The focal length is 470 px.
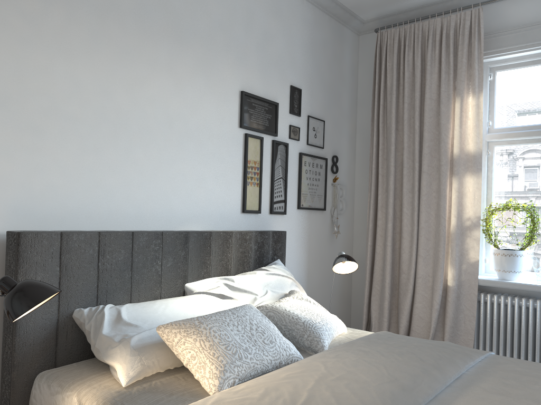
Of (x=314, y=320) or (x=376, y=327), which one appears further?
(x=376, y=327)

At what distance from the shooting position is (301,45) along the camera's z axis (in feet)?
11.3

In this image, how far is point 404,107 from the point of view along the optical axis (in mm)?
3557

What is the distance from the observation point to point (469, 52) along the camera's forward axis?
3319mm

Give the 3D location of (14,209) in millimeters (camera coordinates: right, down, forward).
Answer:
(-1035, -6, 1891)

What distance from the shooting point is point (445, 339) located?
129 inches

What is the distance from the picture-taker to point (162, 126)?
2460 millimetres

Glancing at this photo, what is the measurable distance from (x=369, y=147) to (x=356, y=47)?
888 millimetres

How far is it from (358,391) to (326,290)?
231 centimetres

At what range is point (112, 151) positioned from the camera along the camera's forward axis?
2234mm

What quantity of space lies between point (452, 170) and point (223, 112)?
1722 mm

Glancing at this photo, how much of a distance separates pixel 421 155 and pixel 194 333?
2477 mm

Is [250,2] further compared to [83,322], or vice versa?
[250,2]

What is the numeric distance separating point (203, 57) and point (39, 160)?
3.72 ft

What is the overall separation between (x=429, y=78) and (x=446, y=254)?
129cm

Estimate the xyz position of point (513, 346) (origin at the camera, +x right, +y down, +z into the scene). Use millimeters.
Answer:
(1675, 934, 3232)

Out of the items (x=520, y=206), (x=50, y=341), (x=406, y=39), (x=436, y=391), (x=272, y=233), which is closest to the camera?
(x=436, y=391)

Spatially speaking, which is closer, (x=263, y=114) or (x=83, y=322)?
(x=83, y=322)

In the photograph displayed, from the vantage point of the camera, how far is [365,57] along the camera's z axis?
13.3 ft

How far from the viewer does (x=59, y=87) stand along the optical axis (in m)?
2.03

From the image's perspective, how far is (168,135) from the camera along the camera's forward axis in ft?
8.18

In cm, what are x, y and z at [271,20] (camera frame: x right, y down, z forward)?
(1, -129, 315)

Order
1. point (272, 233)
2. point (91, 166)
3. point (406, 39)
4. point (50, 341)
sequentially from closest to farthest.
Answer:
point (50, 341) < point (91, 166) < point (272, 233) < point (406, 39)
